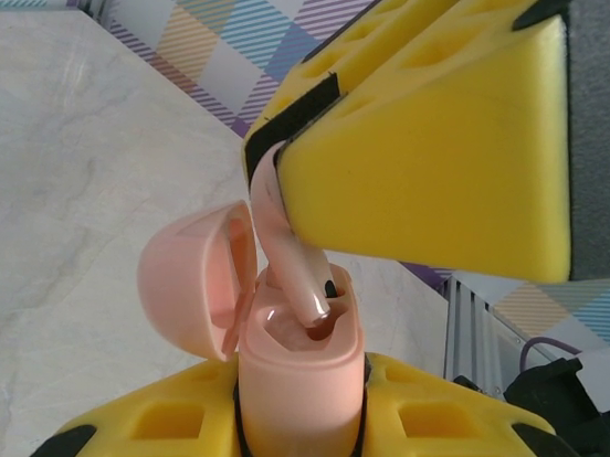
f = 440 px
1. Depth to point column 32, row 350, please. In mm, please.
290 mm
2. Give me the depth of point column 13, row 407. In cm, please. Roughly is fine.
26 cm
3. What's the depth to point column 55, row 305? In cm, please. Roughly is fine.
32 cm
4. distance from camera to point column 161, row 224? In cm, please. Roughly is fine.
44 cm
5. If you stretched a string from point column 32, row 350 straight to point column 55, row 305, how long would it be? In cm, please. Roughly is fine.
4 cm
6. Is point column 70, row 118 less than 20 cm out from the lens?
nope
